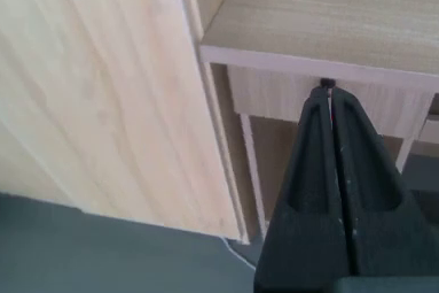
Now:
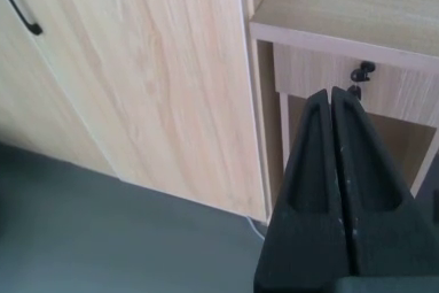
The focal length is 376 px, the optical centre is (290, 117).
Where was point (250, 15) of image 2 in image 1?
[199, 37]
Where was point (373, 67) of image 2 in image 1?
[333, 83]
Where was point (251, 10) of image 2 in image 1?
[200, 32]
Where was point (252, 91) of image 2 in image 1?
[211, 114]
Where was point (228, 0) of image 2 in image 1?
[174, 24]
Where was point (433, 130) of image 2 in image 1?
[400, 140]
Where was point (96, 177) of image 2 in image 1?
[57, 209]
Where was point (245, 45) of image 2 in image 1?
[198, 68]
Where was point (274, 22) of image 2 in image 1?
[226, 43]
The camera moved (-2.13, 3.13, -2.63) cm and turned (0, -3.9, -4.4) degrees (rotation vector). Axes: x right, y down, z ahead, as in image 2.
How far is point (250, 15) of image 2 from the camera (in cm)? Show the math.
In image 1: (199, 37)
Lens distortion: small
Without the rotation = (199, 37) rotated by (0, 3.9, 4.4) degrees = (232, 32)
Disparity in x = 232 - 250 = -18 px
Pixels from centre = 232 - 290 = -58 px
Depth = (focal length · move right - pixels from centre · move ahead) / disparity = (376 · (-2.13) - (-58) · (-2.63)) / (-18) = (-800.88 - 152.54) / (-18) = -953.42 / (-18) = 53.0 cm
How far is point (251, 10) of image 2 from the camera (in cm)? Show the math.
In image 1: (200, 32)
Lens distortion: small
Without the rotation = (200, 32) rotated by (0, 3.9, 4.4) degrees = (233, 28)
Disparity in x = 233 - 251 = -18 px
Pixels from centre = 233 - 290 = -57 px
Depth = (focal length · move right - pixels from centre · move ahead) / disparity = (376 · (-2.13) - (-57) · (-2.63)) / (-18) = (-800.88 - 149.91) / (-18) = -950.79 / (-18) = 52.8 cm
